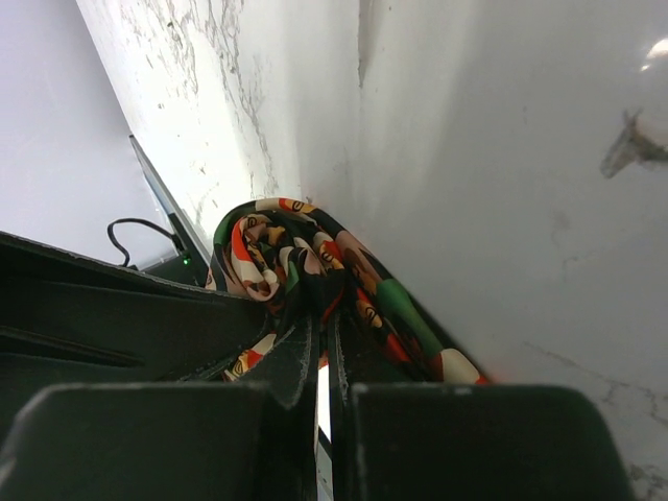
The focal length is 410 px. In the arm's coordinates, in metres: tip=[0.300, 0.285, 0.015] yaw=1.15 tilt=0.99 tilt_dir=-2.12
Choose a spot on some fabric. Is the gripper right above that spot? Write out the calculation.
Fabric: pixel (284, 256)
Going straight down, the gripper lands at: (344, 298)
Error right in the image ~ -0.005 m
Error up in the image ~ 0.028 m
Image right, in the arm's axes = (cos(yaw), sin(yaw)) = (cos(1.15), sin(1.15)) = (0.408, 0.913)
Image up, in the arm's axes = (-sin(yaw), cos(yaw)) = (-0.913, 0.408)
Move = error right * image right + error up * image up = -0.005 * (0.408, 0.913) + 0.028 * (-0.913, 0.408) = (-0.028, 0.007) m
Goal = tip + move = (0.300, 0.285) + (-0.028, 0.007) = (0.272, 0.292) m
Distance to move = sqrt((-0.028)**2 + 0.007**2) = 0.029 m
Lined up (within 0.02 m)? 0.029 >= 0.02, so no
